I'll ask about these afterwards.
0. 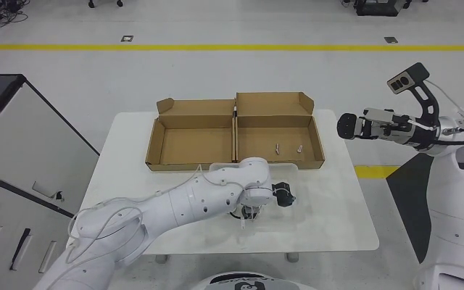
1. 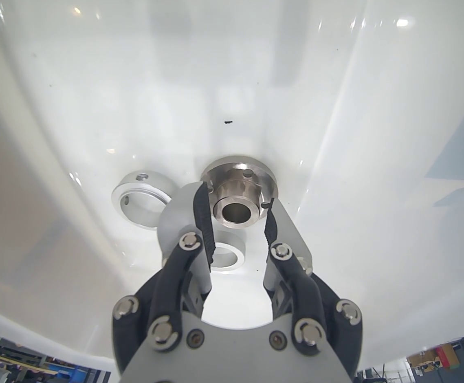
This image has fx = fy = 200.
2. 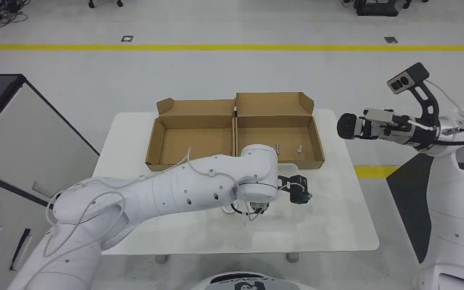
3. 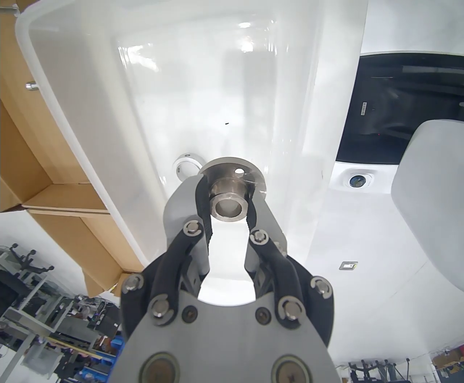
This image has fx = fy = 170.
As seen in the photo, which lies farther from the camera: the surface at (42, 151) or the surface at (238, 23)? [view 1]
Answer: The surface at (42, 151).
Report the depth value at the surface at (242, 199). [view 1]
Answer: About 120 mm.
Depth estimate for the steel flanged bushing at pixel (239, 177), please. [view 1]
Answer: About 124 mm.
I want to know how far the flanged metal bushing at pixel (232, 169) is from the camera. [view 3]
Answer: About 123 mm.
